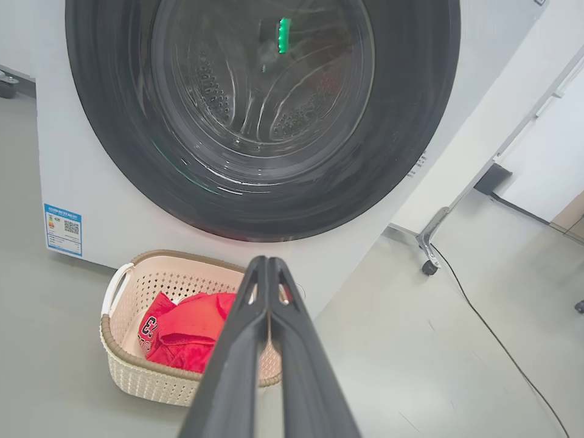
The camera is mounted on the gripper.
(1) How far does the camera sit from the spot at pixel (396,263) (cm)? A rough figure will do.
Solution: 122 cm.
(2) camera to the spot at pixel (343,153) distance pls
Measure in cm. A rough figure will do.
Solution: 47 cm.
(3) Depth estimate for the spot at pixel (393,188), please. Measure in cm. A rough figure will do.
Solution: 47 cm.
